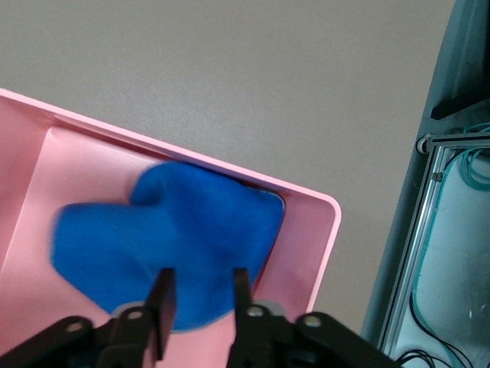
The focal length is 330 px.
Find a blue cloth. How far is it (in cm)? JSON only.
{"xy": [192, 220], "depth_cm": 25.6}
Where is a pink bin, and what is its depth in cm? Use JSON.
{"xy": [29, 157], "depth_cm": 26.9}
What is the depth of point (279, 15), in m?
0.320
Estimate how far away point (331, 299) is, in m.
0.336
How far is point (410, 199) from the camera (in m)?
1.163
